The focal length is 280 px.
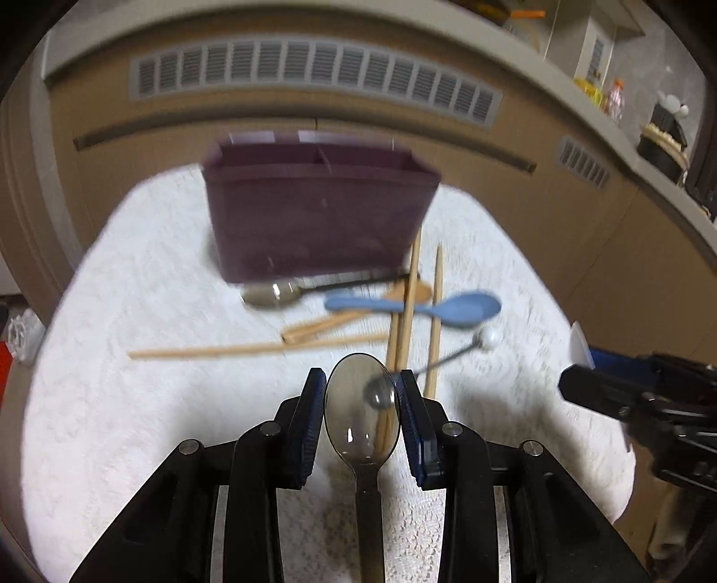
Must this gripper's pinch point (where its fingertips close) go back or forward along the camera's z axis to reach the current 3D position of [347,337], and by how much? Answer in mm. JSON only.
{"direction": "forward", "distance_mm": 80}

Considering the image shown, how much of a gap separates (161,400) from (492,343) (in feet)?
0.89

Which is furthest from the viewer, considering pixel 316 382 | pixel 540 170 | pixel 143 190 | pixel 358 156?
pixel 540 170

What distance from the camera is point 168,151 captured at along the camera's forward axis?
301 mm

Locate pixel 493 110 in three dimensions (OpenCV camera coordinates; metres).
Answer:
(0.230, -0.331, 0.345)

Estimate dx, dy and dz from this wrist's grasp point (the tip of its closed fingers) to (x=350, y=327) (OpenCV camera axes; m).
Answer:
(-0.007, -0.016, 0.087)

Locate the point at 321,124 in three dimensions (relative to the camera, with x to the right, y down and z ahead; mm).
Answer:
(-55, -264, 344)

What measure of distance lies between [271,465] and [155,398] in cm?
13.0

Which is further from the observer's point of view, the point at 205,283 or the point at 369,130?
the point at 369,130

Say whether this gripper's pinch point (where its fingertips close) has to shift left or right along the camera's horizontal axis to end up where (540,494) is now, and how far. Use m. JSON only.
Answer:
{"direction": "right", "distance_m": 0.049}

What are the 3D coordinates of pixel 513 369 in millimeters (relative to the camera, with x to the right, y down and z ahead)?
(142, 61, 220)

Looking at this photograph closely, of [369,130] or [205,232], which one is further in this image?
[369,130]

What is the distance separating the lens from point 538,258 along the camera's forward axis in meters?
0.67

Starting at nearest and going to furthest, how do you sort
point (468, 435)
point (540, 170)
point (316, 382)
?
point (468, 435)
point (316, 382)
point (540, 170)

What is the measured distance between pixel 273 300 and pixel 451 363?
153 mm

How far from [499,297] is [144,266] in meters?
0.38

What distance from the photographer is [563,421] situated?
18.9cm

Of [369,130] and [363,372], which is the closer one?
[363,372]

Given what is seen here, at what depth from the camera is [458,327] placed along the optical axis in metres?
0.24

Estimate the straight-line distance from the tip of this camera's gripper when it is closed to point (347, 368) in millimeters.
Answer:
7

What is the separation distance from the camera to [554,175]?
0.46 m

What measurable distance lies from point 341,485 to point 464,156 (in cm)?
50.1

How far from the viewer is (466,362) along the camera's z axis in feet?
0.71

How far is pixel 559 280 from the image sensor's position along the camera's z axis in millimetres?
770

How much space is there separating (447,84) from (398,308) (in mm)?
364

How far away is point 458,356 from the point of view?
0.22 m

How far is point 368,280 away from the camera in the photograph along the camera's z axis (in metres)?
0.26
